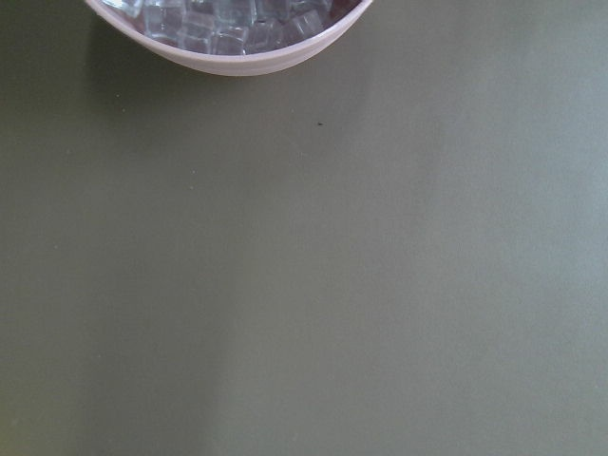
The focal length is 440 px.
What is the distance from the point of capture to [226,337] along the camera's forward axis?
32.1cm

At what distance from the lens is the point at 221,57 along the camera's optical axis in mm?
233

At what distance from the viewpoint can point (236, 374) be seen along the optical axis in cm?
32.1

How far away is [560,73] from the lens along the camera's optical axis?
0.340 meters

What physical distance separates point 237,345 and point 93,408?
0.366 feet

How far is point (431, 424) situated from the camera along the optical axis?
1.067ft

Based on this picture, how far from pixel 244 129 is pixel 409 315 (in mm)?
186

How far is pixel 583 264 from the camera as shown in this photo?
0.334 m

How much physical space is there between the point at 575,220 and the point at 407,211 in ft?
0.427

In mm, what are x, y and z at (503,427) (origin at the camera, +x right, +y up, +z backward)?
(148, -150, -327)

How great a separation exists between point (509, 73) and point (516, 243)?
131mm

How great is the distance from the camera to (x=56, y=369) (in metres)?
0.315

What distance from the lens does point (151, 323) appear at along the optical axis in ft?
1.048

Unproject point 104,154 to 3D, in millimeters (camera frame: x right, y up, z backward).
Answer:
(-147, 53, -323)

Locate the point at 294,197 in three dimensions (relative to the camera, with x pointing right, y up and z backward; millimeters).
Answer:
(-8, 22, -328)

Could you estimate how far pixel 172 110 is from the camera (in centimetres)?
32.6

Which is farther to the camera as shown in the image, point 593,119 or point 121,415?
point 593,119

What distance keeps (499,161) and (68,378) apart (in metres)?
0.356

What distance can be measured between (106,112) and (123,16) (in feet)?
0.275
